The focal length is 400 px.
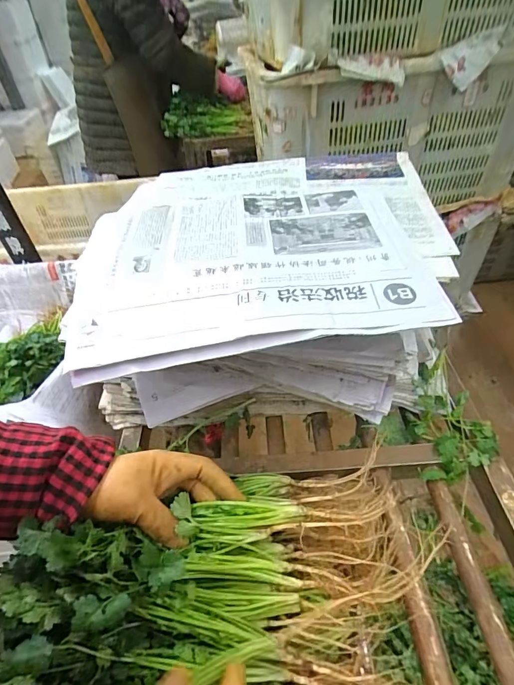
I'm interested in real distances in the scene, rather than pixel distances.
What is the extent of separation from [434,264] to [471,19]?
2.533 ft

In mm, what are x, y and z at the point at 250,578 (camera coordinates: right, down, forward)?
(-6, 203, 344)

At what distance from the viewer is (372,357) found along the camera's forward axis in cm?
41.7

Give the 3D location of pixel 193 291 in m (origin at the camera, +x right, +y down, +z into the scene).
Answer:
(-0.066, -0.053, 0.415)

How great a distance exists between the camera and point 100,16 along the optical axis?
1.02 metres

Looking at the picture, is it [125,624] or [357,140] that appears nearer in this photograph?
[125,624]

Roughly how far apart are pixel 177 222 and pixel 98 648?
448 mm

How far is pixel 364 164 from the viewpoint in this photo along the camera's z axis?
62.1 cm

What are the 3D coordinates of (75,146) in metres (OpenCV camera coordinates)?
(-0.759, -0.818, 1.667)

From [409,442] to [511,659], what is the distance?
21.5 centimetres

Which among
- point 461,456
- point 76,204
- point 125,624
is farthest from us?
point 76,204

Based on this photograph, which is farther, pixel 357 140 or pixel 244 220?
pixel 357 140

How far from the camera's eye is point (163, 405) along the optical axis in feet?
1.63

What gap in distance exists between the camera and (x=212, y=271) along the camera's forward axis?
428mm

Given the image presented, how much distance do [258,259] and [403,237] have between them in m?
0.17

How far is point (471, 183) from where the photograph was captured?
3.357 feet

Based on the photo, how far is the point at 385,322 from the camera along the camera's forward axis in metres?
0.37

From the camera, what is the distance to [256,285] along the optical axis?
0.41 m

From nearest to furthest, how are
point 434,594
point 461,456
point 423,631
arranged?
point 423,631 < point 461,456 < point 434,594

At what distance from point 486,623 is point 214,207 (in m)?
0.53

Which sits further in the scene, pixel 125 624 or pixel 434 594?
pixel 434 594

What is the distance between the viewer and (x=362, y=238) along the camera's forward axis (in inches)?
18.39

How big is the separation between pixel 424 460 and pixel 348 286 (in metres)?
0.23
